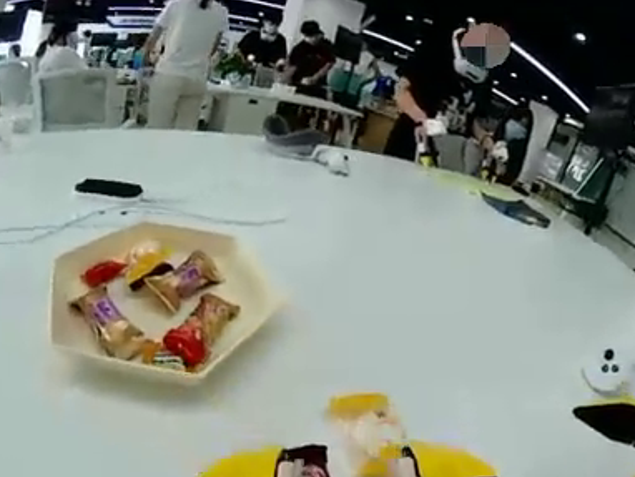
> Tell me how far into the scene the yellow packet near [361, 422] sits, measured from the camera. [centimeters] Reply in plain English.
The yellow packet near [361, 422] appears at a camera distance of 21.1 cm.
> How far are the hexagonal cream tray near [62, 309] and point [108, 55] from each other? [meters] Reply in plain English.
The distance from the hexagonal cream tray near [62, 309] to point [108, 55] is 6.788 m.
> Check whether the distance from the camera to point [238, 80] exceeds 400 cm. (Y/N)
N
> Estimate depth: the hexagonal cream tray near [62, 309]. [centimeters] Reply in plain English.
The camera is separated from the hexagonal cream tray near [62, 309] by 22.5 cm.
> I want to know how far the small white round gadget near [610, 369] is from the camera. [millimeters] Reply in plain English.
In camera coordinates, the small white round gadget near [610, 369] has a depth of 300 mm.
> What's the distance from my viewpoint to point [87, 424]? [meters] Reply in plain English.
Looking through the camera, point [87, 424] is about 0.170 m away.
